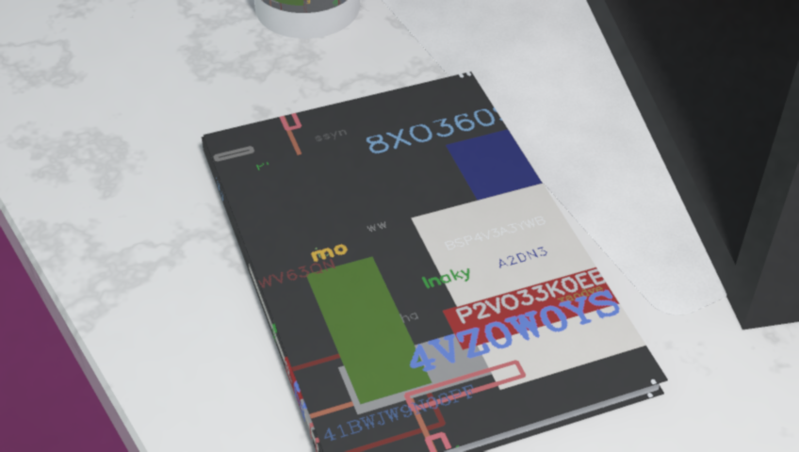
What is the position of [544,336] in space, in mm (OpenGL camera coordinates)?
(53, -41, -446)

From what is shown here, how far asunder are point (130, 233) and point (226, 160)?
0.05 metres

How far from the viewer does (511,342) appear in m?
0.44

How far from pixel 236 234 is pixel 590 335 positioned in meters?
0.15

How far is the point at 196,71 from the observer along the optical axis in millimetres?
565

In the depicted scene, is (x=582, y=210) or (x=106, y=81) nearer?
(x=582, y=210)

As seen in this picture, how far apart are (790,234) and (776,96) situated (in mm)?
123

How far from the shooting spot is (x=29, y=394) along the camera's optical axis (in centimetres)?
127.3

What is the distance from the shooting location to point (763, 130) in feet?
1.68

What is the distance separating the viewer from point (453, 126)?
52.5 centimetres

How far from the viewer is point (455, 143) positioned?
51.7 cm

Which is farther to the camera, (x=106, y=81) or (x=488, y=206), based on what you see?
(x=106, y=81)

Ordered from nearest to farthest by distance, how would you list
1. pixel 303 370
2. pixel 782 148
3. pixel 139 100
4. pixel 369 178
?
pixel 782 148
pixel 303 370
pixel 369 178
pixel 139 100

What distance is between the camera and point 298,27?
0.58m

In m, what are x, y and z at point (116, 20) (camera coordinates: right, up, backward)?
(-0.138, 0.100, -0.592)

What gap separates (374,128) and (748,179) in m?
0.16

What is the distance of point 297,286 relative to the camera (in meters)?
0.46
